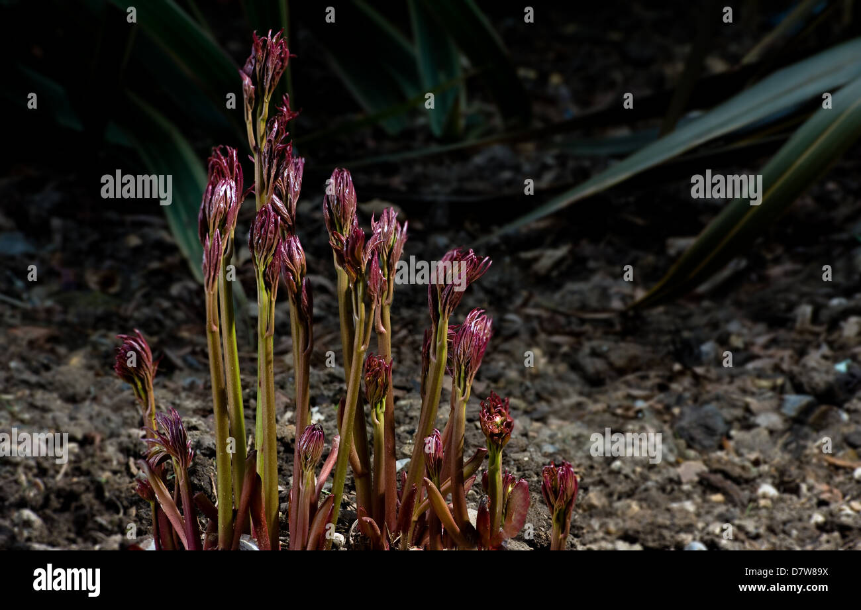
- How far does the camera sit from the blurred strap leaf at pixel (181,171) in centimeters?
- Along the camera's viewing axis, the blurred strap leaf at pixel (181,171) is 111.9 cm out.
- Please give distance of the green stem at pixel (267,406) from the pebble at pixel (702,426). Report lengths in centimeters.
- The green stem at pixel (267,406) and the pebble at pixel (702,426) sit about 40.4 cm from each other.
- depth of the green stem at pixel (267,406)
Report lengths in centimeters.
- The depth at the green stem at pixel (267,406) is 66.5 cm.
- The pebble at pixel (702,426) and point (67,521): which of them is farther from the lens?
- Of the pebble at pixel (702,426) and point (67,521), the more distant from the viewpoint is the pebble at pixel (702,426).
- Is point (57,173) more distant from the camera than 56 cm?
- Yes
